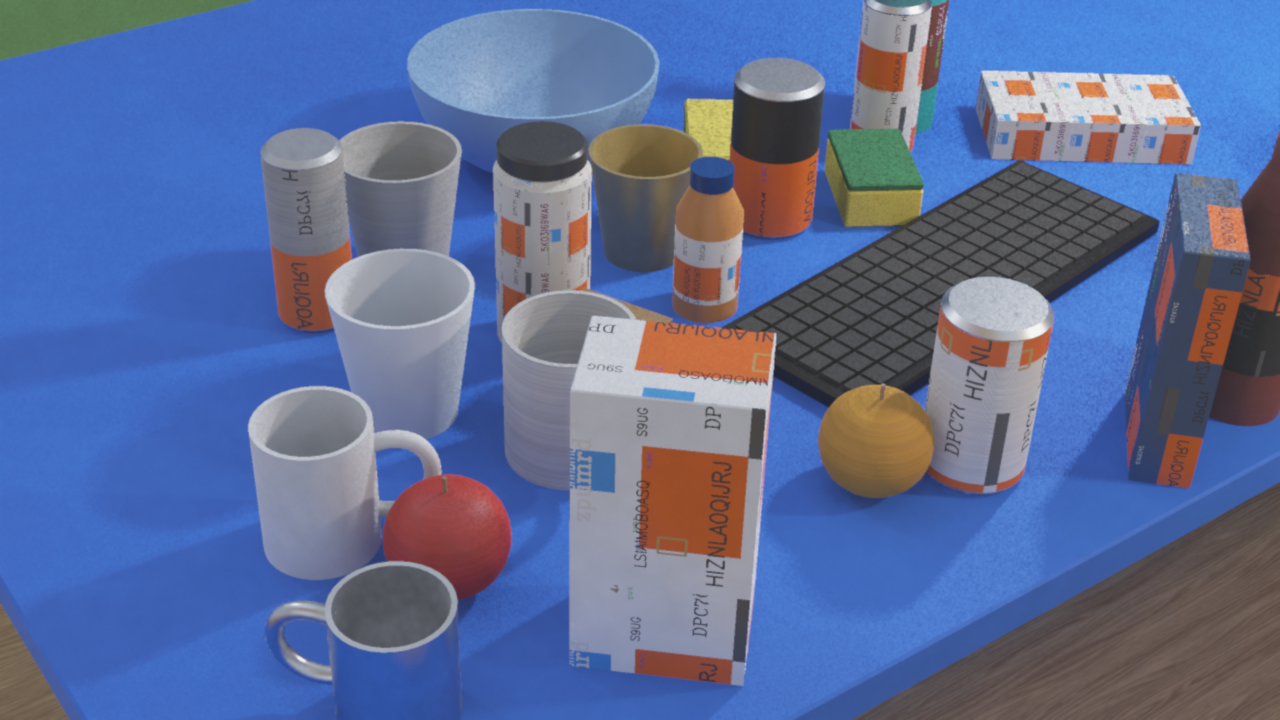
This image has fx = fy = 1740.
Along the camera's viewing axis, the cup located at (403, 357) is 105.1 centimetres out.
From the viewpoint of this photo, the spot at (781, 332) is 118.7 centimetres away.
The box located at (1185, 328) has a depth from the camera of 101.9 centimetres.
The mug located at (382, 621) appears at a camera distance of 91.6 centimetres.
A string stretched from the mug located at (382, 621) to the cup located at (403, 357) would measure 19.4 centimetres.
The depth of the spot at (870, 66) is 137.5 centimetres.
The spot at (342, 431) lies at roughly 101.3 centimetres from the camera.
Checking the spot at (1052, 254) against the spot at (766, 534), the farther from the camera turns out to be the spot at (1052, 254).
